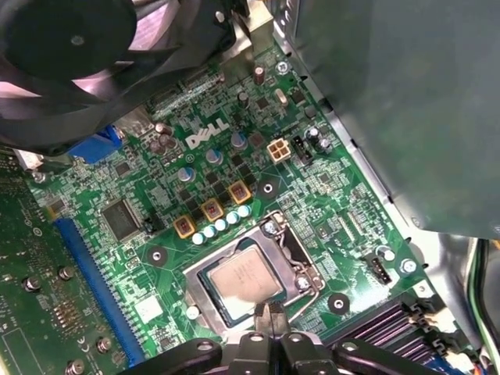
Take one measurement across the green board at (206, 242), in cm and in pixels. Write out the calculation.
True size ≈ 15.6 cm
Opposite edges: (118, 300), (346, 151)
Apparent size = √((346 - 118)² + (300 - 151)²) = 272 px
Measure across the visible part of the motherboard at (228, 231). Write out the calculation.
True size ≈ 16.1 cm
Opposite edges: (101, 306), (352, 160)
Apparent size = √((352 - 101)² + (306 - 160)²) = 290 px
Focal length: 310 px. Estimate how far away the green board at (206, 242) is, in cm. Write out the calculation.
Distance from the camera = focal length · true size / apparent size = 310 · 15.6 / 272 = 17.8 cm
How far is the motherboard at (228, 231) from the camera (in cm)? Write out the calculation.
Distance from the camera = focal length · true size / apparent size = 310 · 16.1 / 290 = 17.2 cm
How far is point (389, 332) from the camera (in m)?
0.16
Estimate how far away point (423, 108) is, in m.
0.11
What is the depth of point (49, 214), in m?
0.17
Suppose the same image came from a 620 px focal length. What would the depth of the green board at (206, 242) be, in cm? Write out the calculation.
Distance from the camera = focal length · true size / apparent size = 620 · 15.6 / 272 = 35.6 cm
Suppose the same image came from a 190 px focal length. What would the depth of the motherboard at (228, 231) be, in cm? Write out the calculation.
Distance from the camera = focal length · true size / apparent size = 190 · 16.1 / 290 = 10.5 cm
